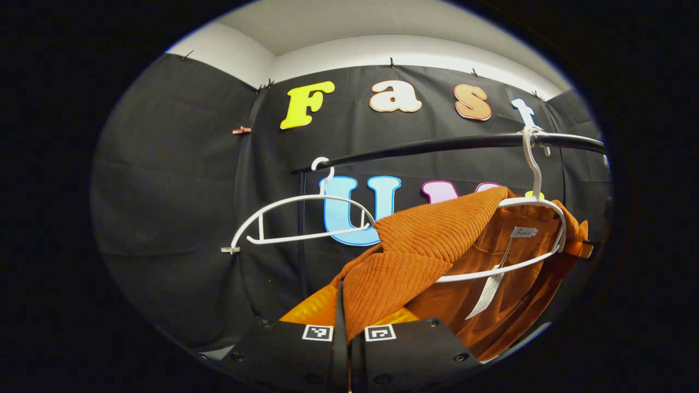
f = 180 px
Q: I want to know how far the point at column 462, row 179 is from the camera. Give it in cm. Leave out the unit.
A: 57.0
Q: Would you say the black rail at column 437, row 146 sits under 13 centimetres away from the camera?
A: no
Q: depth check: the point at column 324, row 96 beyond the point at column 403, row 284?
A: yes
